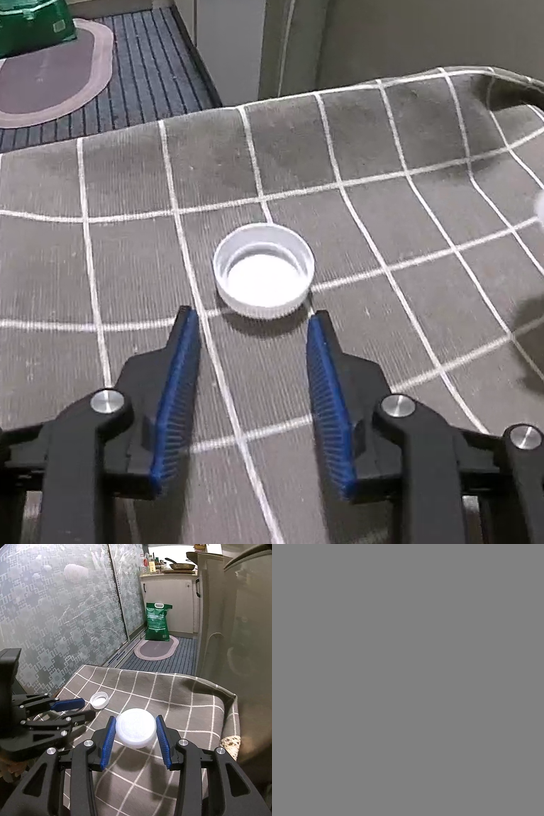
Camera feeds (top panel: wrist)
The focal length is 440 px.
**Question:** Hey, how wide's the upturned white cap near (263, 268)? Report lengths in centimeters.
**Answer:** 3.3

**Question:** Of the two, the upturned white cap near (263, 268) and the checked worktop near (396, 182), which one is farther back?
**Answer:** checked worktop

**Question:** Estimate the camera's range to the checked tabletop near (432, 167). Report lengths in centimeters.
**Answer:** 18.0

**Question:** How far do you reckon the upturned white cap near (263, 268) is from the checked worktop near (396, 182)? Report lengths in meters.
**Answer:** 0.073

